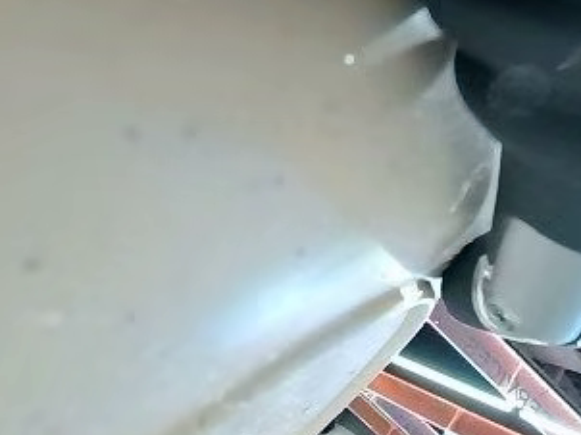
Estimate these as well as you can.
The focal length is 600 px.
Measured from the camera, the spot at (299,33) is 2.9 inches away.
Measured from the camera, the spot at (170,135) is 2.9 inches away.
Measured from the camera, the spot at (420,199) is 4.1 inches away.
